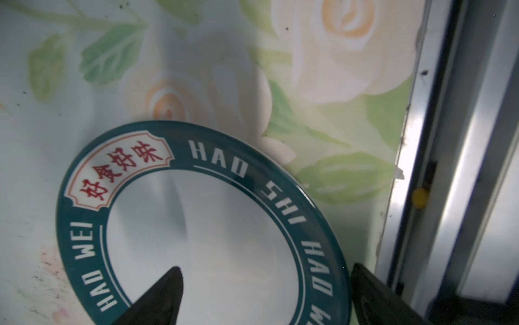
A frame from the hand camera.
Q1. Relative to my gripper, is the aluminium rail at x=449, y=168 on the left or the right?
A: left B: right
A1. B

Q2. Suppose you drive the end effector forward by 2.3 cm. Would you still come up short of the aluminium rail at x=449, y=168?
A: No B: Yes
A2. A

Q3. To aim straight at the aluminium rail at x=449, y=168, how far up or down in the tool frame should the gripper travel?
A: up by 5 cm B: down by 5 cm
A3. A

